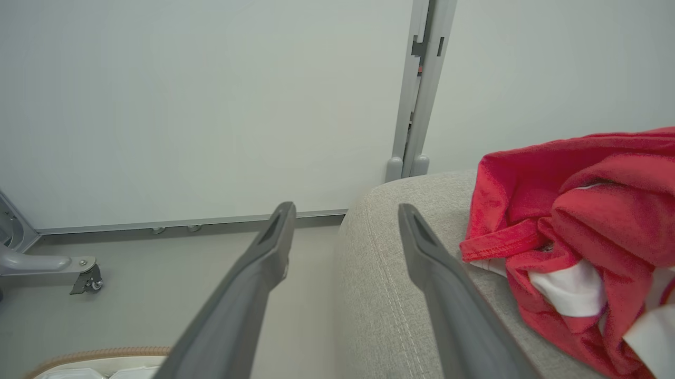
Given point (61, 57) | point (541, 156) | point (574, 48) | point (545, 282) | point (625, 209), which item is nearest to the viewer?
point (625, 209)

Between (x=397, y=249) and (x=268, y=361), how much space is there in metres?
0.378

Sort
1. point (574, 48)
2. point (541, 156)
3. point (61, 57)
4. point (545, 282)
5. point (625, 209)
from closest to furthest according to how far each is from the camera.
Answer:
point (625, 209) < point (545, 282) < point (541, 156) < point (61, 57) < point (574, 48)

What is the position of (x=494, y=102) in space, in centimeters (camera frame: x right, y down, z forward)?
(35.3, -19.6, 57.3)

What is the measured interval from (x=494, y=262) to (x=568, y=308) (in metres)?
0.068

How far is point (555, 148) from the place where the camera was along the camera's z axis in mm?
174

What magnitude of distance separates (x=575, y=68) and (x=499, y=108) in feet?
0.559

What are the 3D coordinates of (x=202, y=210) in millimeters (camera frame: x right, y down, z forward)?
(-345, 55, 655)

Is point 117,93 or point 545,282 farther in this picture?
point 117,93

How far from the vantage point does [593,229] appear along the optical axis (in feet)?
0.475

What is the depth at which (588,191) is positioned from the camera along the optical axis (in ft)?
0.485

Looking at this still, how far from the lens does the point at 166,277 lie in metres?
0.615

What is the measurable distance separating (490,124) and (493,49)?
0.170m

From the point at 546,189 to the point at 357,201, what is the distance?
22.6 cm

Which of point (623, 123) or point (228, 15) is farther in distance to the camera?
point (623, 123)

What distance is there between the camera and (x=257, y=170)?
0.609 m

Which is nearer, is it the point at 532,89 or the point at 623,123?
the point at 532,89

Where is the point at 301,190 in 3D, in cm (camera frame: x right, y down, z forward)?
(-9.0, 0.4, 65.7)

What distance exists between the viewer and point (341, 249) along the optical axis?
0.348m

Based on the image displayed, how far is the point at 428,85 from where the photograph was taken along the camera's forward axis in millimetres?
542

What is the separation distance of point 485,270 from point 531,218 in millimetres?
58

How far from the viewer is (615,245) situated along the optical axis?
0.135m

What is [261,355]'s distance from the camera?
48.0 centimetres
